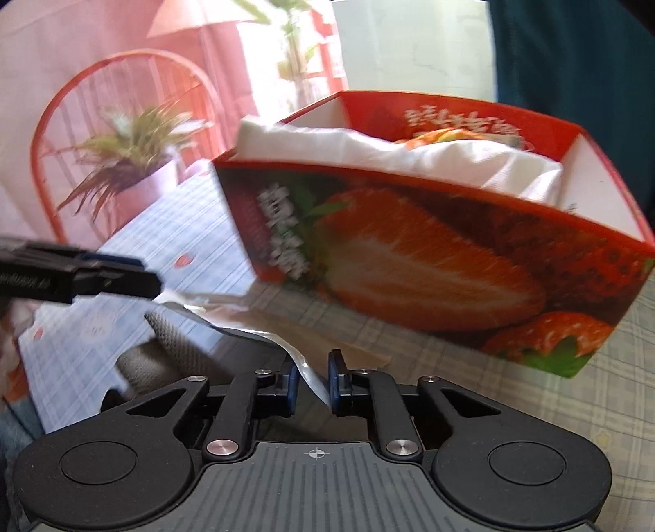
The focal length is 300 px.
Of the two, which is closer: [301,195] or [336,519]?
[336,519]

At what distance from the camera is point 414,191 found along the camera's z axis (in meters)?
0.15

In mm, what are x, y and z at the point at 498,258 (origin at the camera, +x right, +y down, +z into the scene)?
(100, -15, 143)

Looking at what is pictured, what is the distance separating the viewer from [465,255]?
0.509ft

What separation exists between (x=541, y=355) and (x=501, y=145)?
0.15 meters

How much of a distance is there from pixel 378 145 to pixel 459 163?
0.212ft

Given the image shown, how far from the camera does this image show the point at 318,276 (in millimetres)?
246

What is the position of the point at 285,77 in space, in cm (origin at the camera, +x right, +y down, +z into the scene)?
(-7.1, -54.8, 67.0)

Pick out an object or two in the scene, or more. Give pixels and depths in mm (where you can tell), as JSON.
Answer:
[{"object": "silvery plastic pouch", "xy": [262, 327]}, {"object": "potted plant", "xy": [135, 160], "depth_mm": 463}, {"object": "red strawberry box", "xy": [409, 254], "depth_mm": 177}, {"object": "red chair", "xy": [37, 151]}]

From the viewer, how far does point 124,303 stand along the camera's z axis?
0.32m

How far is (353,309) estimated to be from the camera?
255mm

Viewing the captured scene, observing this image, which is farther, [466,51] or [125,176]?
[466,51]

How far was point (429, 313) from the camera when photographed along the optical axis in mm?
206

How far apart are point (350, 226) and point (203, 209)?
32.5cm

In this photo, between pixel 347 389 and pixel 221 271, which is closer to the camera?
pixel 347 389

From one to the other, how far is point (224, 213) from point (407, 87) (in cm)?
175.7

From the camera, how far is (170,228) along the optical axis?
0.42 metres

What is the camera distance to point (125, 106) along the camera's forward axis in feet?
1.31
